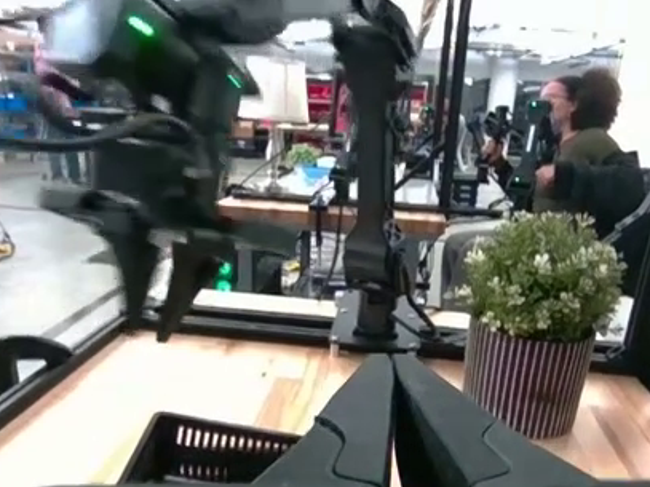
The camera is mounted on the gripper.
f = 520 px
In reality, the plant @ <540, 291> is 15 cm wide.
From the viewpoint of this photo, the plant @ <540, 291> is 51 cm away.
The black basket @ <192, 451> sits 46 cm from the camera.
